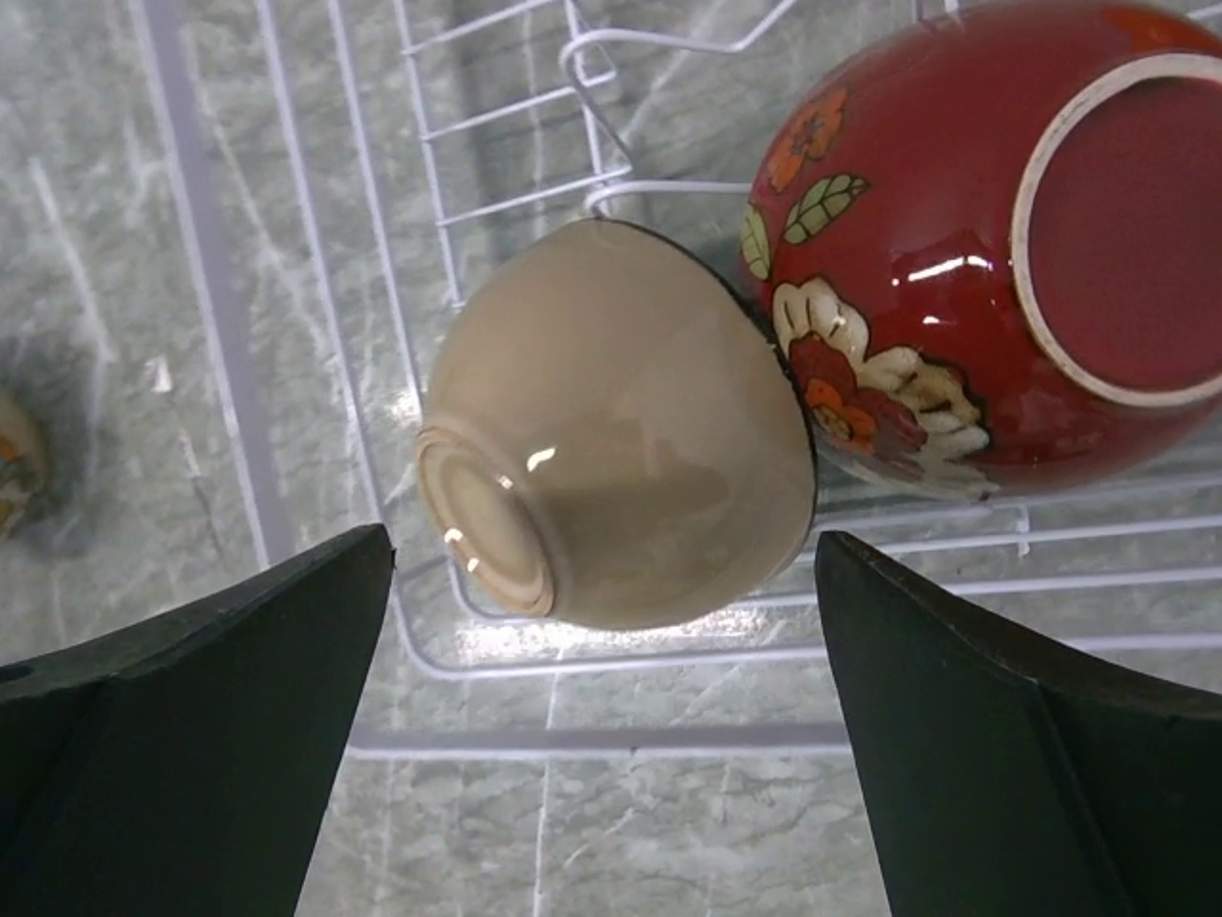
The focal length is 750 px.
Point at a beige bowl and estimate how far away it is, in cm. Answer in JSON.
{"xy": [617, 467], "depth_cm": 15.8}
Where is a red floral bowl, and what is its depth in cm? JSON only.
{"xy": [982, 228], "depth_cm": 12.7}
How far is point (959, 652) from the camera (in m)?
0.09
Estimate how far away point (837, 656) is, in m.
0.14
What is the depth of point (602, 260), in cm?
17.0
